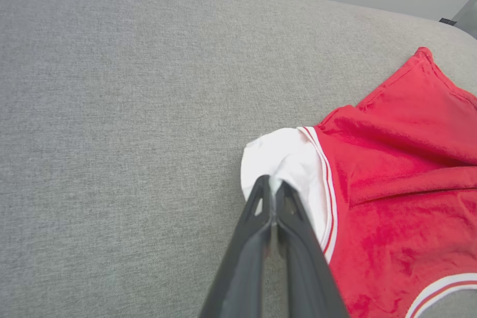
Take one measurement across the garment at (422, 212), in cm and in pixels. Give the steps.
True span: about 20.7 cm
Edges: (361, 101), (465, 288)
Apparent span = sqrt((465 - 361)^2 + (288 - 101)^2) = 214 px
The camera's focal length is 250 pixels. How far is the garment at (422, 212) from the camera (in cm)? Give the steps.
Depth = focal length * true span / apparent span = 250 * 20.7 / 214 = 24.2 cm
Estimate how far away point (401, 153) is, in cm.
25.5
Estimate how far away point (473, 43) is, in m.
0.511
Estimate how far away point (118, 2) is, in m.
0.258
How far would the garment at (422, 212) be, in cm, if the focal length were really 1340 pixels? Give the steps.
Depth = focal length * true span / apparent span = 1340 * 20.7 / 214 = 129.6 cm
